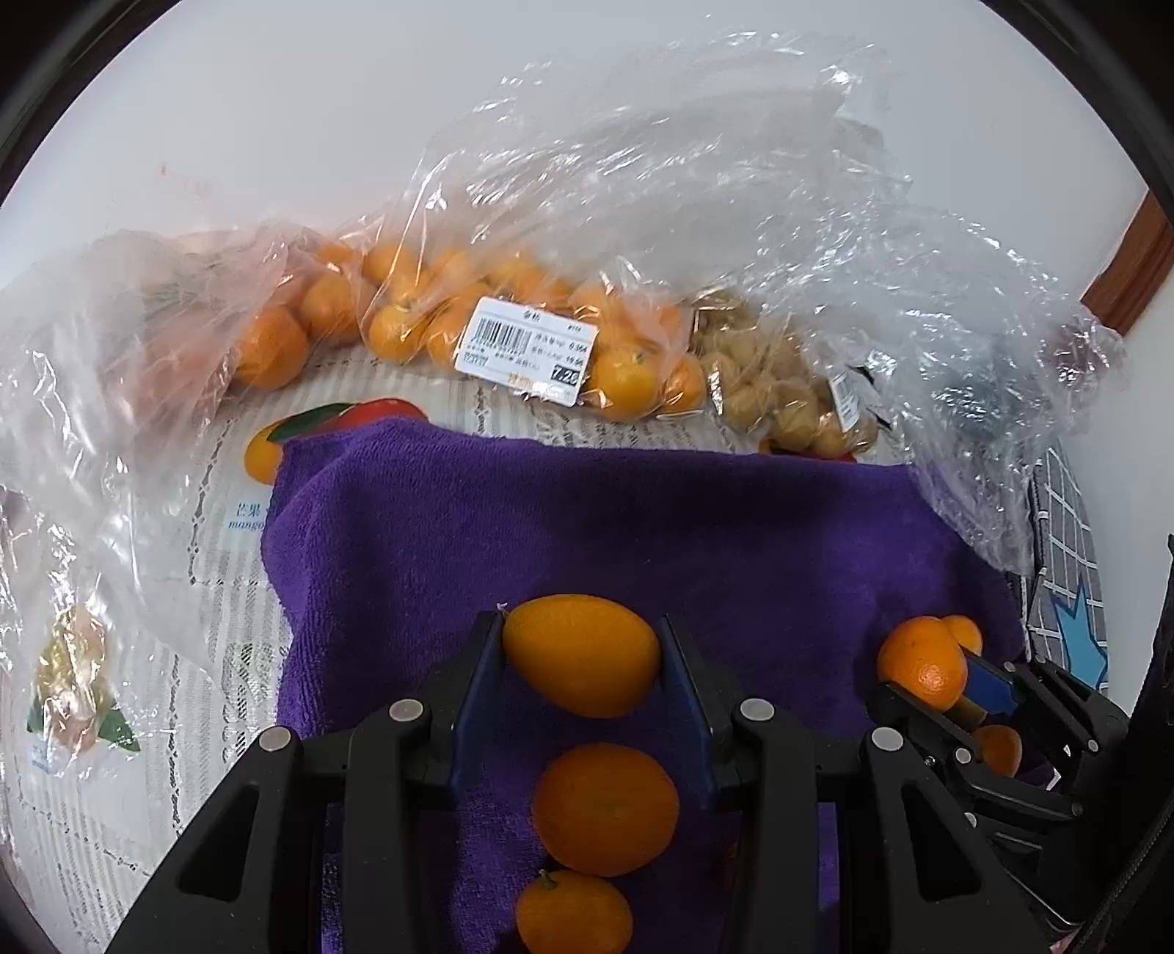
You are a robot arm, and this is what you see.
- the smooth oval orange kumquat seen at [582, 656] real width: 0.041 metres
- lens-to-purple terry towel seen at [588, 529] distance: 0.158 metres
- the purple terry towel seen at [588, 529] to the smooth oval orange kumquat seen at [582, 656] straight line: 0.063 metres
